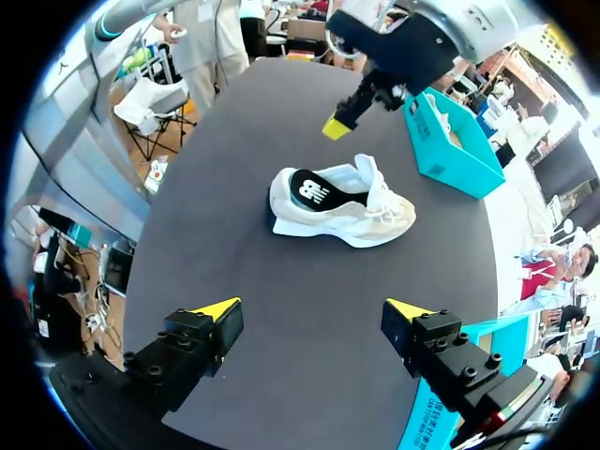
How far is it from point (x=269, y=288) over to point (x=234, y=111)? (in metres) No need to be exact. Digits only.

0.50

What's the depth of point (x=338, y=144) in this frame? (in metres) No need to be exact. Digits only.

0.47

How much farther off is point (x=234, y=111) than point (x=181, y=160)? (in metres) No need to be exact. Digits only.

0.08

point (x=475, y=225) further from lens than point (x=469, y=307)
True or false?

true

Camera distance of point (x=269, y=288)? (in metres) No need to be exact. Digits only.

0.32

